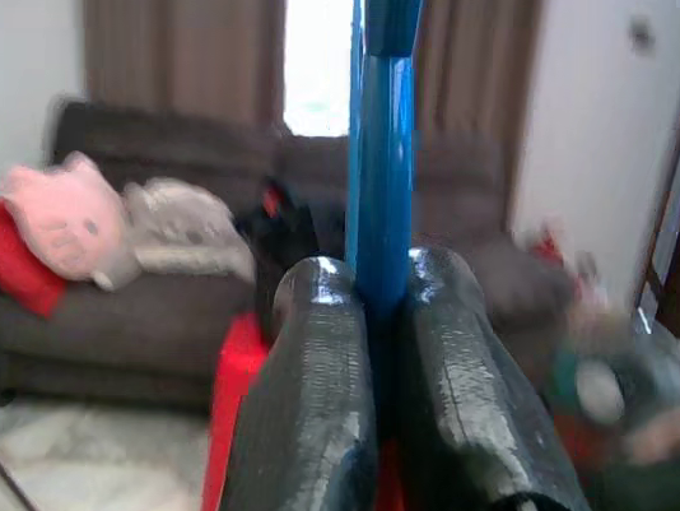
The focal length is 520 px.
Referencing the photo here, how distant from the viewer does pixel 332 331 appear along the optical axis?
0.070m

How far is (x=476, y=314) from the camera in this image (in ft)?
0.241

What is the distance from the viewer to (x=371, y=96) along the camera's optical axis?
0.077 metres

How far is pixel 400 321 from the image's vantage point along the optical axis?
7.9 cm

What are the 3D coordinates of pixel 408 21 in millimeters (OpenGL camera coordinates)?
(9, 33, -72)

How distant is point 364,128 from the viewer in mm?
78

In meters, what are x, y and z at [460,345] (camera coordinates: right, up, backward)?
(0.015, -0.011, -0.066)

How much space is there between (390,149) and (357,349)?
0.097 ft

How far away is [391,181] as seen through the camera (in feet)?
0.254

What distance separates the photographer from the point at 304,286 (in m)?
0.081

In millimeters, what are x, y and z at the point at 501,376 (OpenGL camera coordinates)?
(19, -15, -63)

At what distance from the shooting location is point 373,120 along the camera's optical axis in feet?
0.251

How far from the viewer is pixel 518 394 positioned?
61mm
